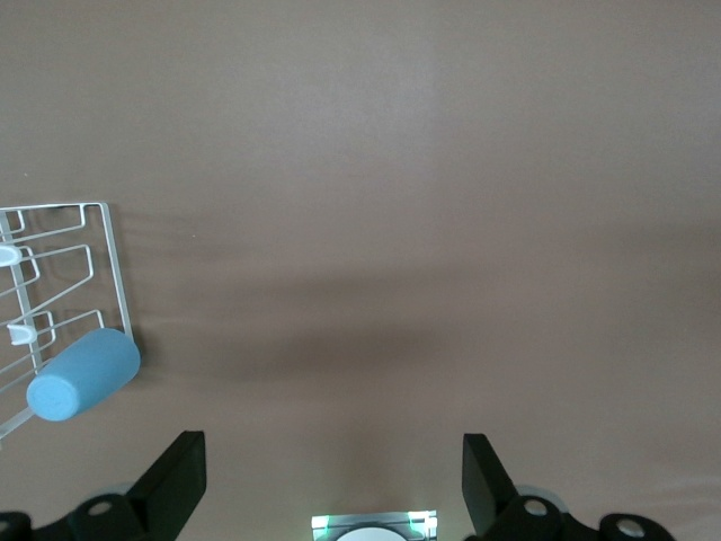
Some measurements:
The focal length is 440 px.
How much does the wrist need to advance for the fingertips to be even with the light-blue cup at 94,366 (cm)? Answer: 32 centimetres
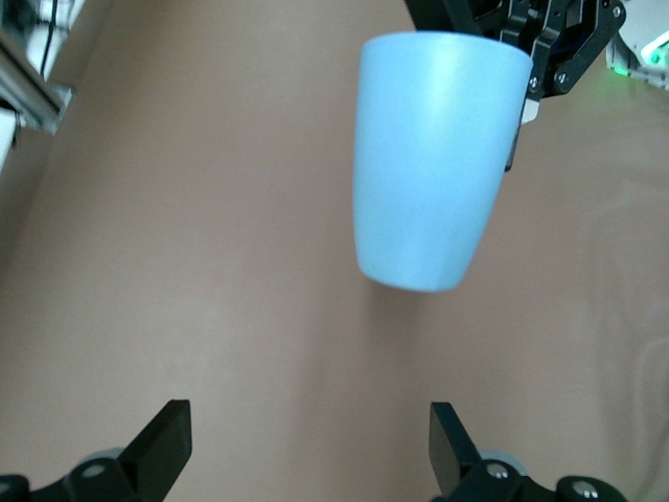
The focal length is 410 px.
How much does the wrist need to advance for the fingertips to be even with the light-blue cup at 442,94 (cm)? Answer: 1 centimetre
